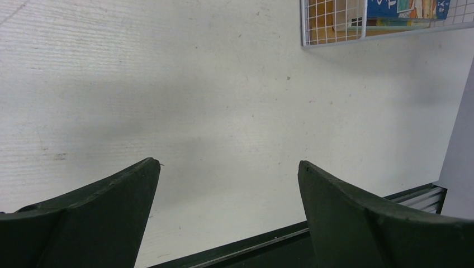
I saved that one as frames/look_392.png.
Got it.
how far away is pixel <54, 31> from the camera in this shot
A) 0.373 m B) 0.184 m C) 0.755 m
B) 0.184 m
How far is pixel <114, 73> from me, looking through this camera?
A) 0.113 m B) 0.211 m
B) 0.211 m
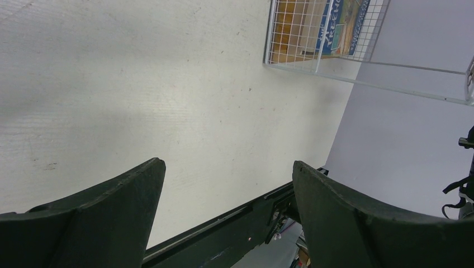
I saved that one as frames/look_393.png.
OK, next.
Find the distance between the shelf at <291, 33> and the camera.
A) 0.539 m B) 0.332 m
B) 0.332 m
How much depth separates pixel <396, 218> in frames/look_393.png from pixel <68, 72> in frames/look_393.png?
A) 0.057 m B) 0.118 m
B) 0.118 m
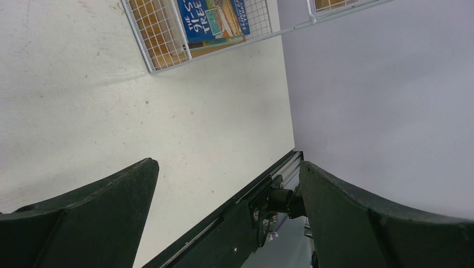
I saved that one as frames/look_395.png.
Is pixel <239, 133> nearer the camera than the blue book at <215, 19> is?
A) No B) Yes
A) No
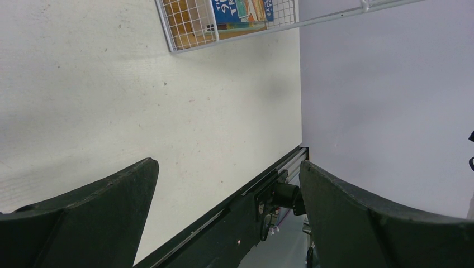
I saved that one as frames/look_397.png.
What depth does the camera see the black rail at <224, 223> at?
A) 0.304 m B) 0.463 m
B) 0.463 m
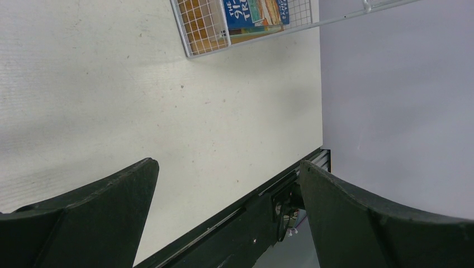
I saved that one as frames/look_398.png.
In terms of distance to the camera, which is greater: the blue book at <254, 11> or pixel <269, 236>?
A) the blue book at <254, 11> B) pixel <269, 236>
B) pixel <269, 236>
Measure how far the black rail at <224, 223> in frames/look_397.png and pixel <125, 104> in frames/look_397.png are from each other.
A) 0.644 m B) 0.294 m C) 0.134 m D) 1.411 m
B) 0.294 m
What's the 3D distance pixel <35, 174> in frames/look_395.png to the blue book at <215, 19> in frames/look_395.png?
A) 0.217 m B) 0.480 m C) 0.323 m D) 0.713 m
C) 0.323 m
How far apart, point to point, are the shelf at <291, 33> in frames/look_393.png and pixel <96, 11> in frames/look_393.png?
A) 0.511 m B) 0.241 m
B) 0.241 m
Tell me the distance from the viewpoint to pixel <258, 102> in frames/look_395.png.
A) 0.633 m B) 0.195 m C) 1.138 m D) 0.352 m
A) 0.633 m
